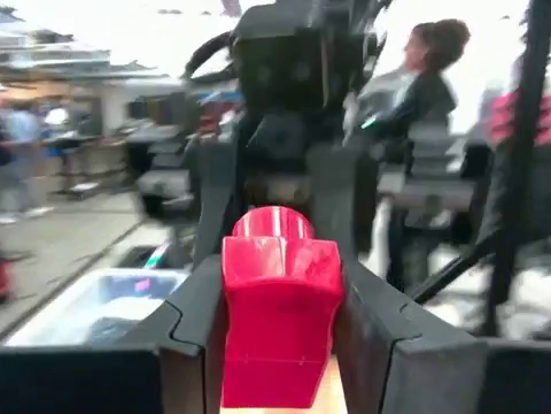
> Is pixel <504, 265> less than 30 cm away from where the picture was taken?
no
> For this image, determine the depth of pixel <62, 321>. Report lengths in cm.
55
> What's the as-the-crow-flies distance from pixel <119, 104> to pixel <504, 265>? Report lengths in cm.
515
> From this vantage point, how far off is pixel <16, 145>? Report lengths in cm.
442
